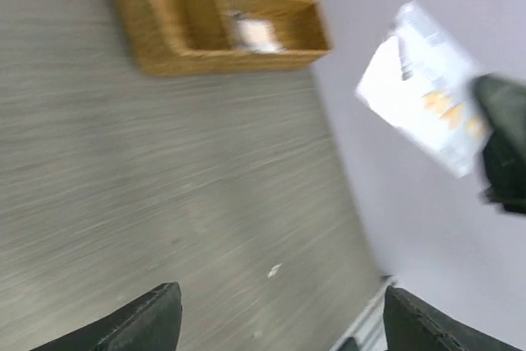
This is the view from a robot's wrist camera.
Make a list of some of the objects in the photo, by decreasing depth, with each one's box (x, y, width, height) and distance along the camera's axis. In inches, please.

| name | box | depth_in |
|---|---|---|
| white object | [236, 19, 48, 34] | 20.3 |
| white object | [356, 3, 130, 174] | 8.9 |

